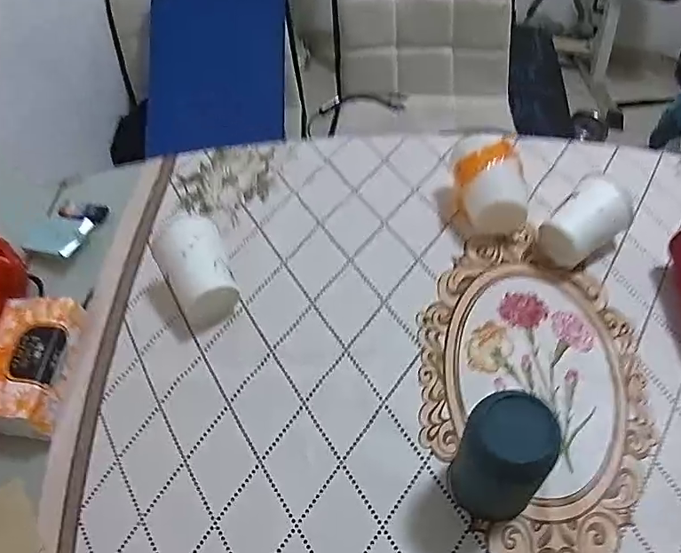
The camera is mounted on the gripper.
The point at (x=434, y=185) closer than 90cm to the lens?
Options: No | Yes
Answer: Yes
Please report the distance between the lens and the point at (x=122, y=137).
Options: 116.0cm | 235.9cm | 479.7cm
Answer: 116.0cm
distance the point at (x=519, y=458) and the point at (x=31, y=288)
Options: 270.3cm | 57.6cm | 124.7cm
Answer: 57.6cm
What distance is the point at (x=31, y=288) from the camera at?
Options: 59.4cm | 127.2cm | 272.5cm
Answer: 59.4cm
